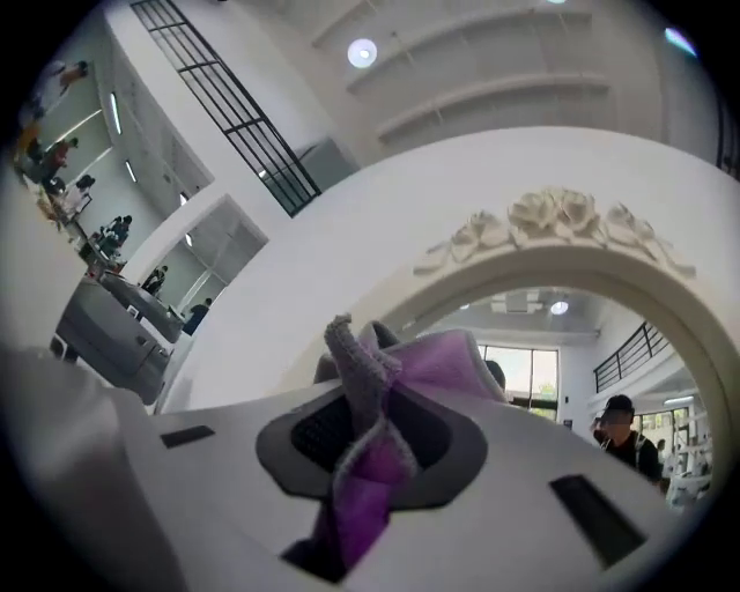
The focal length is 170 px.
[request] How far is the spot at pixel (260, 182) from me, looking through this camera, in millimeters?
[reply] 1753 mm
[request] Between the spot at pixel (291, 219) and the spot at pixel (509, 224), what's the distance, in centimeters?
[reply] 249.2 cm
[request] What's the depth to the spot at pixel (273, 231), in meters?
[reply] 1.933 m
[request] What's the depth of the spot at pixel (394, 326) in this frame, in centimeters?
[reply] 18.1 cm
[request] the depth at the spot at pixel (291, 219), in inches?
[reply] 83.1 in
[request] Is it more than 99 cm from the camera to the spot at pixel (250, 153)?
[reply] Yes
